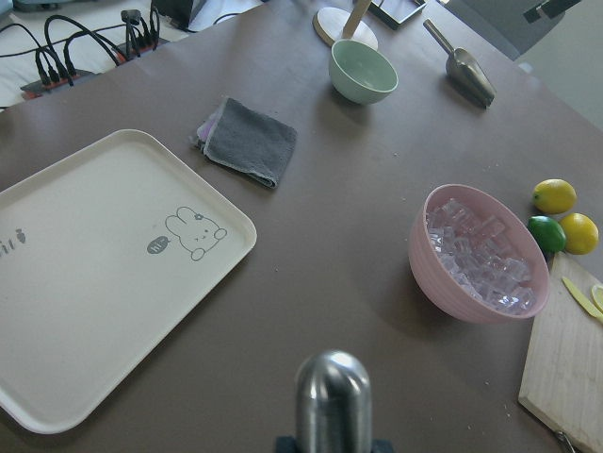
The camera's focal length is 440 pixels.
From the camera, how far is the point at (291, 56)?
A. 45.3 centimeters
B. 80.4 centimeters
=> B
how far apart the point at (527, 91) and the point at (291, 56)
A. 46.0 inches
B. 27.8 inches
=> B
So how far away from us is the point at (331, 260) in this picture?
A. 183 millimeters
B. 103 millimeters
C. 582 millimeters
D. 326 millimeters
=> C
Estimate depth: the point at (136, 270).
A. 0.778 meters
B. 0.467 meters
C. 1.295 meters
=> B
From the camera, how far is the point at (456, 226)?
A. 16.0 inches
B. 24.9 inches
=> B
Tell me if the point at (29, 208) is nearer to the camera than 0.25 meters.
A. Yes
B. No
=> B
